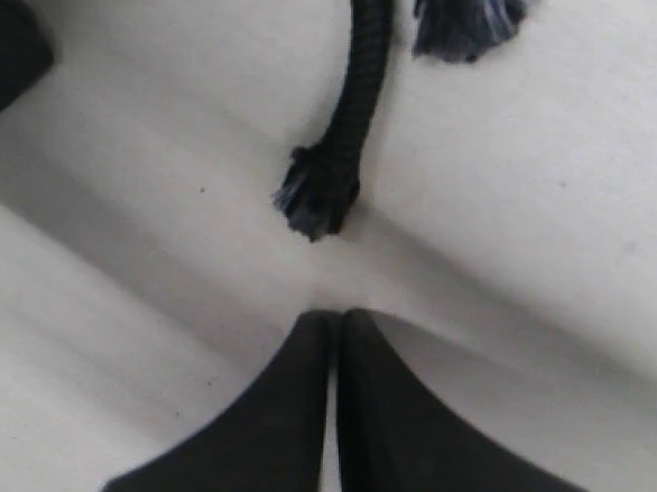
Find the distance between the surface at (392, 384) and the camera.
about 0.086 m
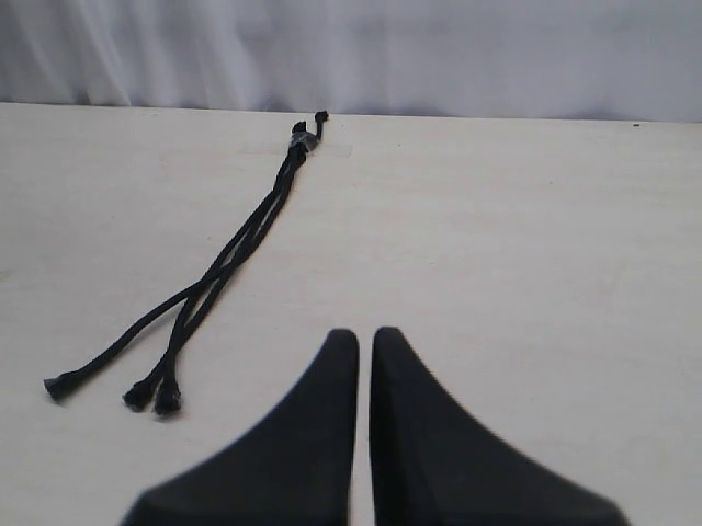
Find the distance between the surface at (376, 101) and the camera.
about 0.686 m
